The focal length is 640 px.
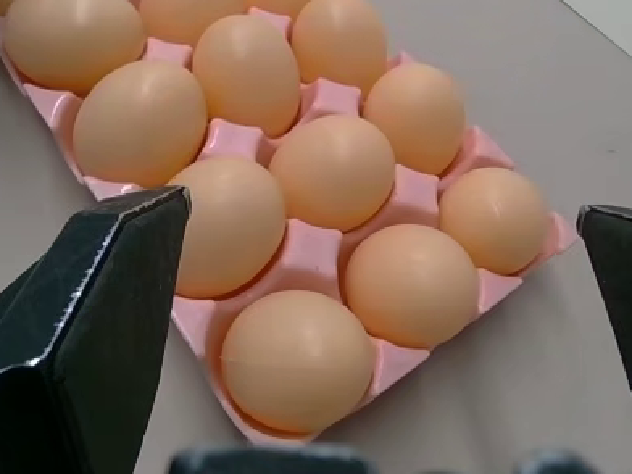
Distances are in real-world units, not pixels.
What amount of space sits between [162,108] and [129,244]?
134mm

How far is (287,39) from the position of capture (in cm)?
25.2

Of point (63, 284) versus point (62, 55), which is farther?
point (62, 55)

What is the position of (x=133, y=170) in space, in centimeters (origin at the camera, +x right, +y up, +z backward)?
(-5.7, 2.1, -19.9)

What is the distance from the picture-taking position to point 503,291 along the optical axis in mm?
209

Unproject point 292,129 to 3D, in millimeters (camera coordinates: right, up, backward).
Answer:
(-8, 39, -231)

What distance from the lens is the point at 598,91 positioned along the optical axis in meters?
0.31

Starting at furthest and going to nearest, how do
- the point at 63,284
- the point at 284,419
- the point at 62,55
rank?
1. the point at 62,55
2. the point at 284,419
3. the point at 63,284

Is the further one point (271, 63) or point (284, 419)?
point (271, 63)

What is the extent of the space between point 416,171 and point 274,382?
0.305ft

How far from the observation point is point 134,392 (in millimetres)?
78

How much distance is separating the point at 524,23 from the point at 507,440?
0.23 meters

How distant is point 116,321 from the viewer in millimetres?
71

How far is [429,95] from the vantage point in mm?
227

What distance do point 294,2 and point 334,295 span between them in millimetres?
133

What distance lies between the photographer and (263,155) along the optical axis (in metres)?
0.22

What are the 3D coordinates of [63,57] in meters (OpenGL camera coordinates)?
(-0.085, 0.060, -0.211)

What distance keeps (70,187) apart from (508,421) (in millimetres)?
171

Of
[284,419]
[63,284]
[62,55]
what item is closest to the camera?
[63,284]

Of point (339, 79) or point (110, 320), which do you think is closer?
point (110, 320)

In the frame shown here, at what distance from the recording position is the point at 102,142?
198 mm

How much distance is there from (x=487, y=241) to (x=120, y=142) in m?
0.12

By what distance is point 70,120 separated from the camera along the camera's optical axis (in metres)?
0.21
